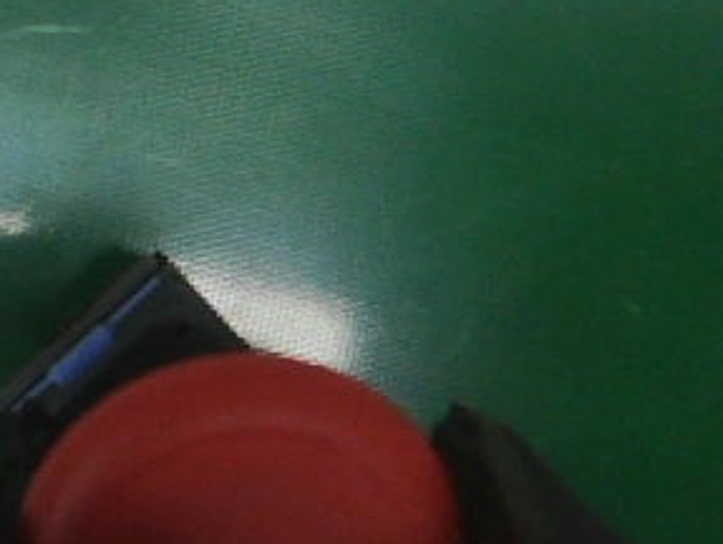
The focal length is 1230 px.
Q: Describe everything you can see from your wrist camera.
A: A smooth, rounded red object is at the bottom of the view, with dark gripper fingers on either side and a blue mark on the left one. Behind it is a shiny green surface with bright patches of reflected light. The rest of the surface in view looks clear.
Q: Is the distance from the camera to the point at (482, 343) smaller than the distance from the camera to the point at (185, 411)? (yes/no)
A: no
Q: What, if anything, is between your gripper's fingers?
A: A rounded red object sits between the dark gripper fingers.
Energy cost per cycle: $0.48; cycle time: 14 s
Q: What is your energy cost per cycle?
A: $0.48 per cycle
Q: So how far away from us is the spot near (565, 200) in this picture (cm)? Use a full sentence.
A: Seen from the camera, the spot near (565, 200) lies at a depth of 19.2 cm.
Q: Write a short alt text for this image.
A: A rounded red object between dark gripper fingers above a glossy green surface.
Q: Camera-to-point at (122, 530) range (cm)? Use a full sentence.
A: The picture puts the point at (122, 530) at a depth of 10.4 cm.
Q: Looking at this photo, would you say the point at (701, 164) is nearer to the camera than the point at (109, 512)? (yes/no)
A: no
